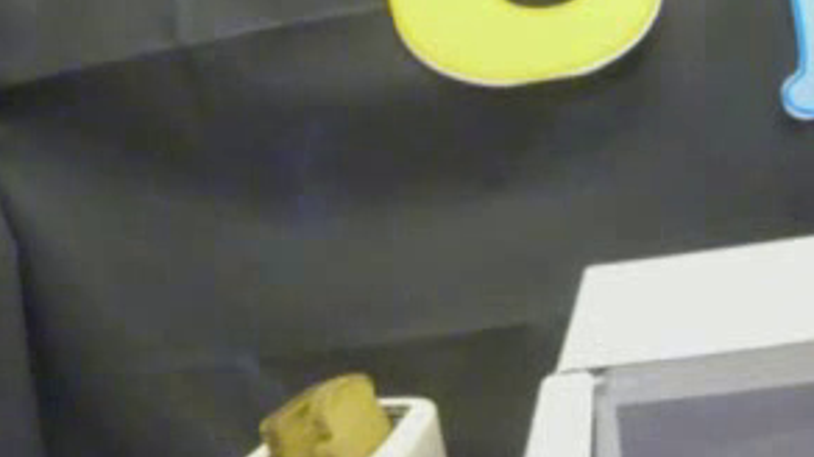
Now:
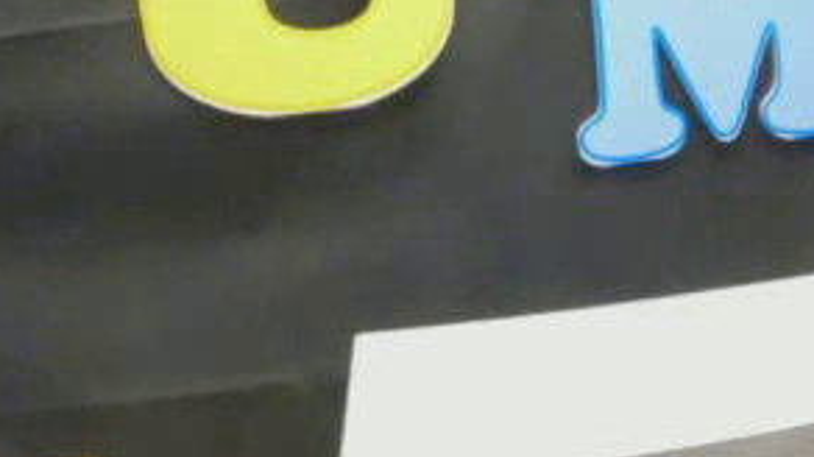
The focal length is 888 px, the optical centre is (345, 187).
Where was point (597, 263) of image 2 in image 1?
[807, 206]
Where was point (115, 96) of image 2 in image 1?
[372, 75]
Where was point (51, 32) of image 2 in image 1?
[313, 22]
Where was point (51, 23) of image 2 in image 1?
[312, 15]
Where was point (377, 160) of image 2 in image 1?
[607, 122]
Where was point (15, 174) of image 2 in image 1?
[292, 144]
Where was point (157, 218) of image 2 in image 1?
[417, 178]
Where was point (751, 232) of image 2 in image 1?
out of view
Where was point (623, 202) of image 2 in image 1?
out of view
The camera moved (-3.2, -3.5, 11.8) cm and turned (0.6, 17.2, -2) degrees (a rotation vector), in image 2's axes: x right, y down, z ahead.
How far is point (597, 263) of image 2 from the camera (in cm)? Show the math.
Same point in image 1: (807, 206)
Lens distortion: too large to triangulate
Depth: about 84.0 cm
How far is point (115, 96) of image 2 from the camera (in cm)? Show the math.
Same point in image 1: (372, 75)
Lens distortion: too large to triangulate
Depth: about 78.9 cm
